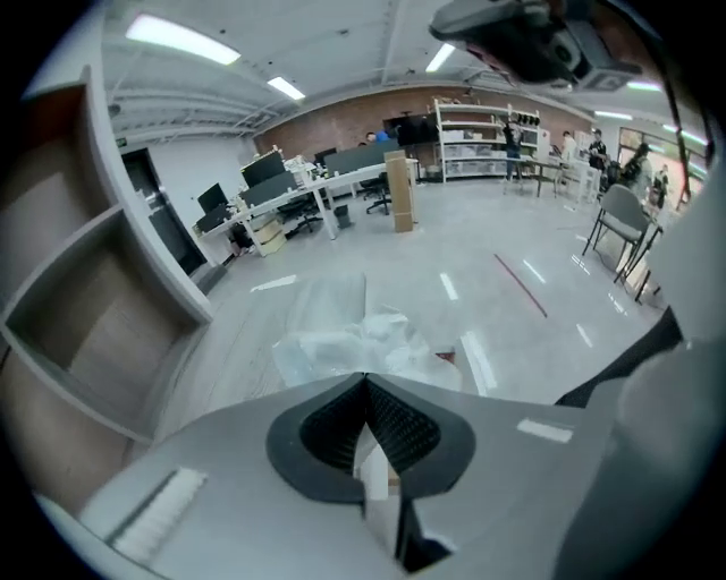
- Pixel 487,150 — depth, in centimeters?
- about 293.0 cm
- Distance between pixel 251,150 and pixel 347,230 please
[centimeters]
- about 429.5 cm
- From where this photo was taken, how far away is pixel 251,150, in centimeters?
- about 345.8 cm
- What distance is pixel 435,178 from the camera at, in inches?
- about 148.1 in
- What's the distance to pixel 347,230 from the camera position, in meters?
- about 2.436 m
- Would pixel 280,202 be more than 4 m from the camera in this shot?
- no
